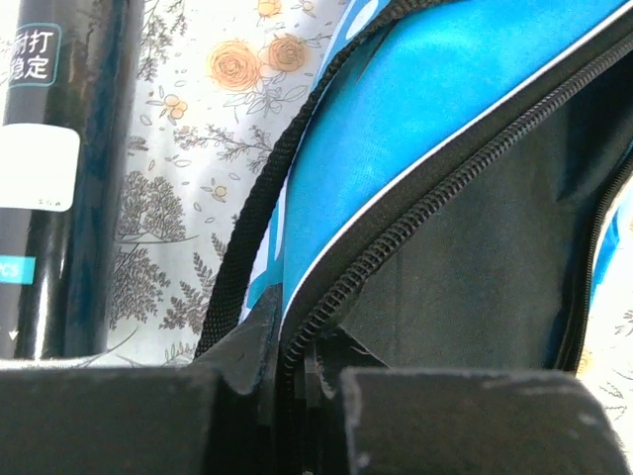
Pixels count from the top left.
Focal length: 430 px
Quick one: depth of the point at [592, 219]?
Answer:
267 mm
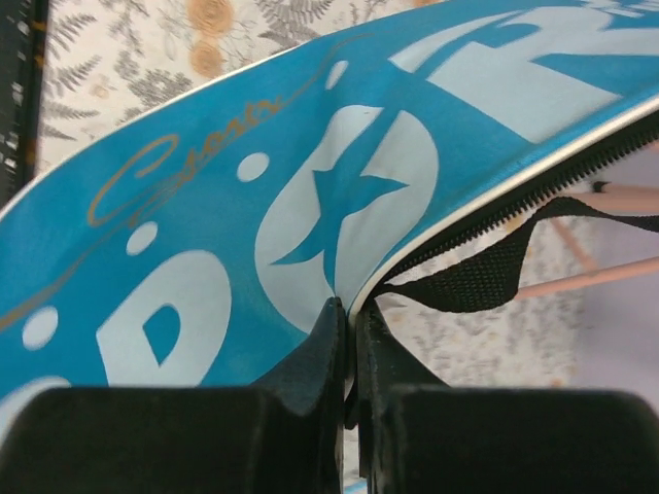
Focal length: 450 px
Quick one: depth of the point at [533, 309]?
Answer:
617 mm
